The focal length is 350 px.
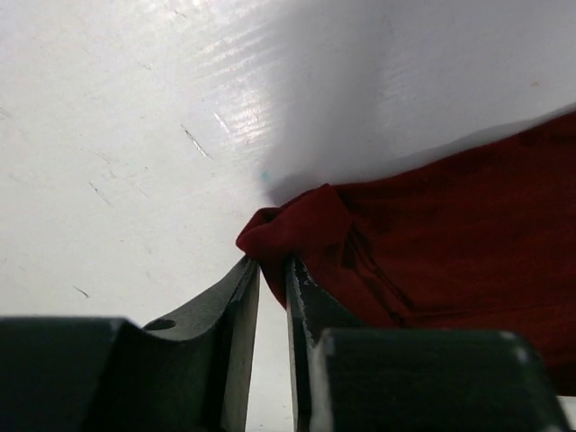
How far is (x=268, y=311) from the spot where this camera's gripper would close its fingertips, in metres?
0.096

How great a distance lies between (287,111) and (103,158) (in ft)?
0.292

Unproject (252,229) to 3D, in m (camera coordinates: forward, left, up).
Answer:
(0.143, 0.014, -0.005)

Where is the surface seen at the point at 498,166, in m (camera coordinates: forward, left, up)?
(0.134, -0.081, 0.020)

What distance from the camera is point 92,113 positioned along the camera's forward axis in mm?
143

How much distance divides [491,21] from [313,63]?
0.181ft

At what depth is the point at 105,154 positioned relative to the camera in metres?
0.157

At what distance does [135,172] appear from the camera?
6.40 inches

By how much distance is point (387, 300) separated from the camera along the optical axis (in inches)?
7.35

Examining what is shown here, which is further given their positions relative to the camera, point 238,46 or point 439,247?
point 439,247

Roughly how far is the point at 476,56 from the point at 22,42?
6.22 inches

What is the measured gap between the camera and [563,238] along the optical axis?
150 mm

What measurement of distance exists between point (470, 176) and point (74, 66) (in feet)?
0.515

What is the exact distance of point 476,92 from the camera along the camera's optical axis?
0.120m

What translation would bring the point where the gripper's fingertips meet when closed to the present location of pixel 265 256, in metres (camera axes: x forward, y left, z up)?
(-0.008, 0.002, 0.002)

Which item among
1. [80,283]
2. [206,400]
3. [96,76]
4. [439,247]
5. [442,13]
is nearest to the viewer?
[206,400]

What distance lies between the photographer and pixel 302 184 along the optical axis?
15.7 cm

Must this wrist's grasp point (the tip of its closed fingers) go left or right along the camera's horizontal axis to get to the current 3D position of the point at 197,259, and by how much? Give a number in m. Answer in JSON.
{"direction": "left", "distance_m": 0.046}

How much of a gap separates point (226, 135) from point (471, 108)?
92mm

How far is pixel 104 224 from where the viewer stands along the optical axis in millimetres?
191

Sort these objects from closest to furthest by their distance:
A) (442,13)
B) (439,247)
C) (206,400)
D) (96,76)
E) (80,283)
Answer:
(206,400), (442,13), (96,76), (439,247), (80,283)

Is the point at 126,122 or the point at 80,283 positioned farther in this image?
the point at 80,283

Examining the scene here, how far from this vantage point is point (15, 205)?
0.189 m

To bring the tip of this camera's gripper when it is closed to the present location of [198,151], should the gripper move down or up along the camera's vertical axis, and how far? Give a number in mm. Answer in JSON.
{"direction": "up", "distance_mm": 46}

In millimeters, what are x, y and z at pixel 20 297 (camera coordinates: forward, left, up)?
(262, 200, -60)

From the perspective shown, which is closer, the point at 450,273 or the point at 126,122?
the point at 126,122

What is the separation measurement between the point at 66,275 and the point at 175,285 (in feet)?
0.252
